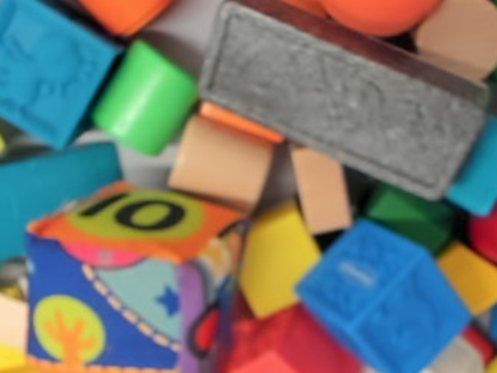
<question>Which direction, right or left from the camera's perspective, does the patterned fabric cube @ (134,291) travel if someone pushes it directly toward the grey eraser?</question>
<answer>right</answer>
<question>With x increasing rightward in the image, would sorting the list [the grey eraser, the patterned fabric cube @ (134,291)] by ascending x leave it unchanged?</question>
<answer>no</answer>
